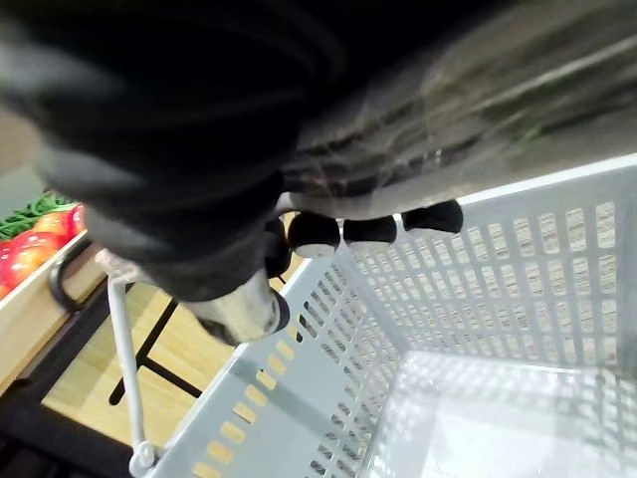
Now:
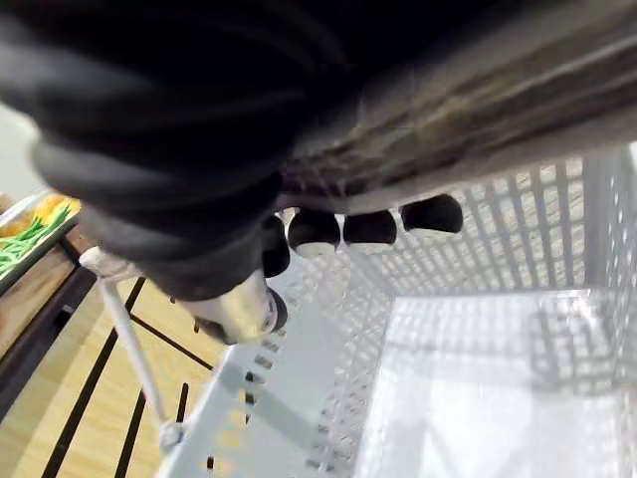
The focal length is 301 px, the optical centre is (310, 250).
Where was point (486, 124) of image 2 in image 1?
on the gripper
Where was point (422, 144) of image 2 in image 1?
on the gripper
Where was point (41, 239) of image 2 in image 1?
hidden
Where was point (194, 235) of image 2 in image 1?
on the gripper
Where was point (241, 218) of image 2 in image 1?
on the gripper
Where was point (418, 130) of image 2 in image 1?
on the gripper
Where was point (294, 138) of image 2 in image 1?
on the gripper
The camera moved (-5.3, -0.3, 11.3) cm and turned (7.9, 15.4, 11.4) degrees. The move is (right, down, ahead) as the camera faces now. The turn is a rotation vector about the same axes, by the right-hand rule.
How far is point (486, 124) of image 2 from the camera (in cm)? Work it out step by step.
Same point in image 1: it moves with the camera, so can't triangulate
Depth by eye ≈ 6.1 cm
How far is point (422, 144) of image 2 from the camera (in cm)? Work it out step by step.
Same point in image 1: it moves with the camera, so can't triangulate
Depth by eye ≈ 6.8 cm
